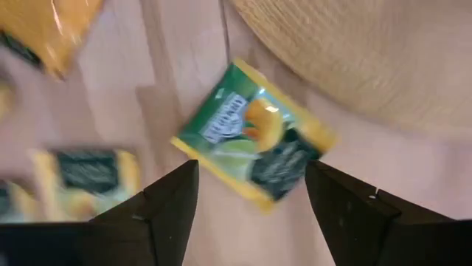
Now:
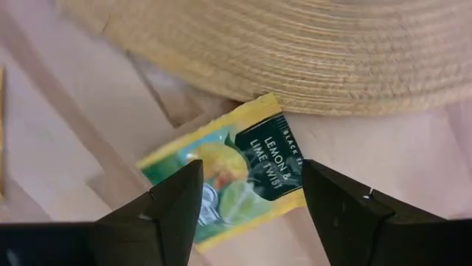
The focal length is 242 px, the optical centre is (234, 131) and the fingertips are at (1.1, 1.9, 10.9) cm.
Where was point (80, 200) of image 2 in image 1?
[123, 104]
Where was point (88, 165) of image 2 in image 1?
[145, 74]
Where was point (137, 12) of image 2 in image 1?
out of view
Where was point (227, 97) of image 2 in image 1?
[282, 62]
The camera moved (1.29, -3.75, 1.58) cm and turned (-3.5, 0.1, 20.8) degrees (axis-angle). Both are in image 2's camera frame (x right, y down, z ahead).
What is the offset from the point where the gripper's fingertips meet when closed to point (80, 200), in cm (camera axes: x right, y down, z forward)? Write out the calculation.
Same point in image 1: (123, 104)
Lens distortion: small
Corrected for the turn = (123, 104) rotated by (3.5, -0.1, -20.8) degrees = (117, 131)
Disparity in y = 131 - 200 = -69 px
Pixels from centre = 131 - 131 = 0 px
Depth = (focal length * move down - pixels from centre * move ahead) / disparity = (242 * (-3.75) - 0 * 1.58) / (-69) = (-907.5 - 0) / (-69) = -907.5 / (-69) = 13.2 cm
Right of the camera = (x - centre x) * depth / focal length = (80 - 234) * 13.2 / 242 = -8.4 cm
Down from the camera = (y - centre y) * depth / focal length = (200 - 131) * 13.2 / 242 = 3.8 cm
From the fingertips = (right, down, depth) - fingertips = (-8.4, 3.8, 13.2) - (1.1, 1.9, 10.9) = (-9.5, 1.9, 2.3) cm
Would the fingertips close on that exact spot? no
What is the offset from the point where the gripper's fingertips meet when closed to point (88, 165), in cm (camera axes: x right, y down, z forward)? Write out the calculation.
Same point in image 1: (145, 74)
Lens distortion: small
Corrected for the turn = (145, 74) rotated by (3.5, -0.1, -20.8) degrees = (126, 95)
Disparity in y = 95 - 165 = -70 px
Pixels from centre = 95 - 131 = -36 px
Depth = (focal length * move down - pixels from centre * move ahead) / disparity = (242 * (-3.75) - (-36) * 1.58) / (-70) = (-907.5 - (-56.88)) / (-70) = -850.62 / (-70) = 12.2 cm
Right of the camera = (x - centre x) * depth / focal length = (88 - 234) * 12.2 / 242 = -7.4 cm
Down from the camera = (y - centre y) * depth / focal length = (165 - 131) * 12.2 / 242 = 1.7 cm
From the fingertips = (right, down, depth) - fingertips = (-7.4, 1.7, 12.2) - (1.1, 1.9, 10.9) = (-8.5, -0.2, 1.3) cm
Would the fingertips close on that exact spot? no
